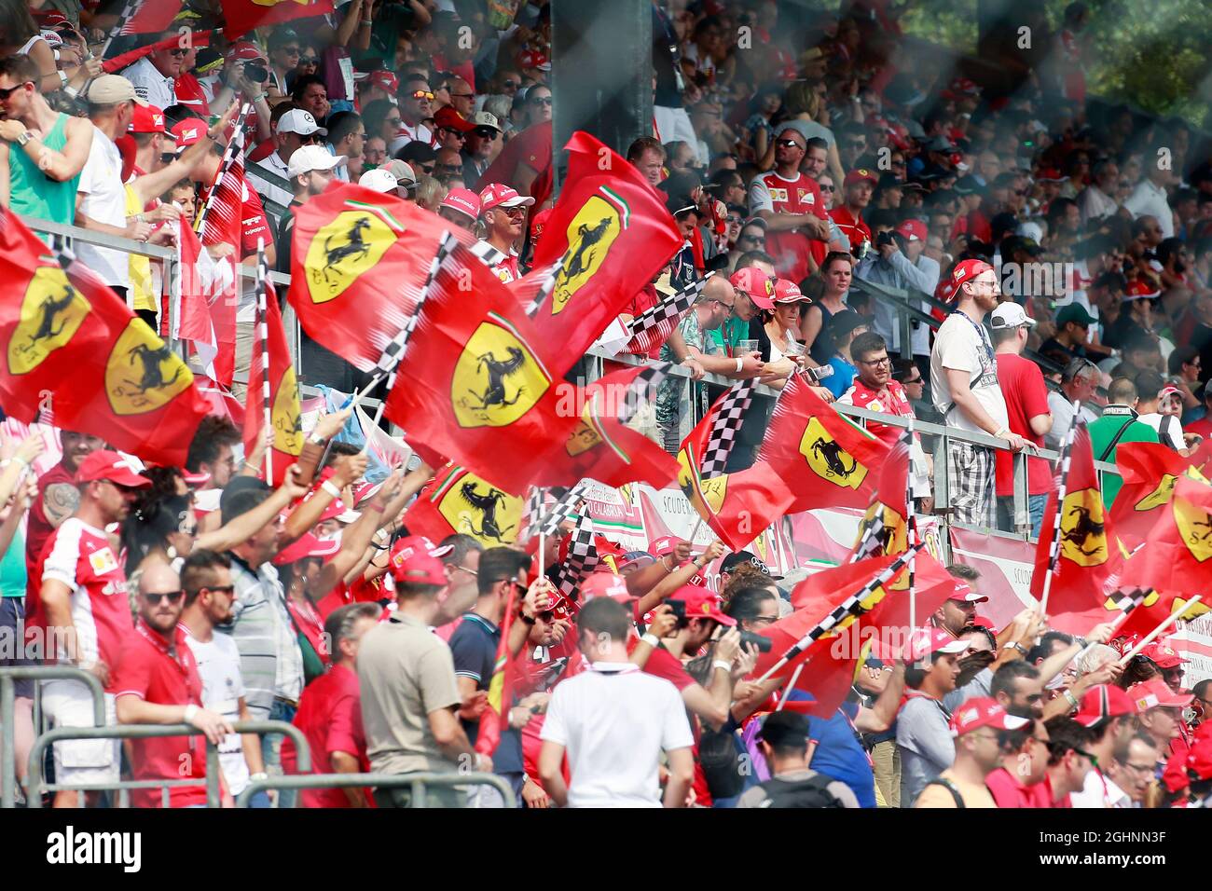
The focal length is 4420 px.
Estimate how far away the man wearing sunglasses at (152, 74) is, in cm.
1637.5
